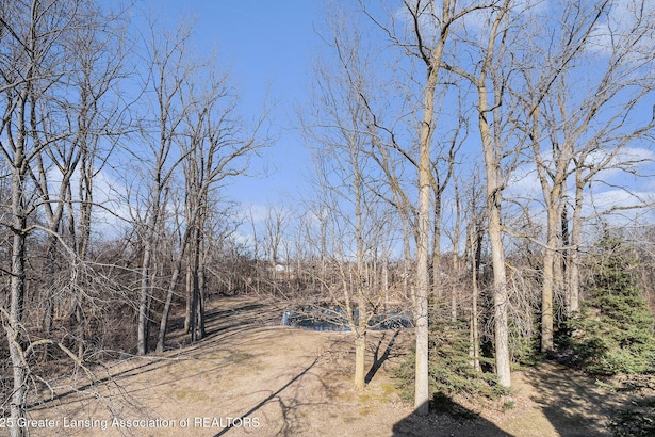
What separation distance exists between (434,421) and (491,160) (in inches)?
237

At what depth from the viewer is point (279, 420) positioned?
741 cm

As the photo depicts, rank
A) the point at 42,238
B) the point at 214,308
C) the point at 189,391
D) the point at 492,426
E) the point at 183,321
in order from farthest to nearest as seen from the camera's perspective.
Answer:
1. the point at 214,308
2. the point at 183,321
3. the point at 189,391
4. the point at 492,426
5. the point at 42,238

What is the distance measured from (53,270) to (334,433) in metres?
5.48

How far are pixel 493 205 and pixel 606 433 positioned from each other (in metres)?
4.81

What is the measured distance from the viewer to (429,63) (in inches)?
328

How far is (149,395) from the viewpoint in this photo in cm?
836

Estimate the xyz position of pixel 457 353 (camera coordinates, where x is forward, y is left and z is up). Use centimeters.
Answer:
(847, -294, -305)

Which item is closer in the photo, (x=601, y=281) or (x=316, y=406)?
(x=316, y=406)

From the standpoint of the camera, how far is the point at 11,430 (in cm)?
370

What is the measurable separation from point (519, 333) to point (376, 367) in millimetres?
3784

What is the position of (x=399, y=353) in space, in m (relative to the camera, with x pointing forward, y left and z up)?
(11.42, -2.21, -4.12)

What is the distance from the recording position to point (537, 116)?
485 inches

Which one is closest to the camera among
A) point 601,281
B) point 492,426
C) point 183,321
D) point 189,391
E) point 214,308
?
point 492,426

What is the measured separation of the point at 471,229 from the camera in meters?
10.6

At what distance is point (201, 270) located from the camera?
588 inches

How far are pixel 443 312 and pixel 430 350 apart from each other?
959 mm

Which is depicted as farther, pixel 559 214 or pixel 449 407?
pixel 559 214

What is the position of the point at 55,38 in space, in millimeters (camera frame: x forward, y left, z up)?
(4308, 3181, 2101)

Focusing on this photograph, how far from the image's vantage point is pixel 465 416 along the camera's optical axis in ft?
25.4

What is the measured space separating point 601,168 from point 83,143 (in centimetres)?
1242

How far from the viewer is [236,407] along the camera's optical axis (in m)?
7.94

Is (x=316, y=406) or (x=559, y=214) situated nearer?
(x=316, y=406)
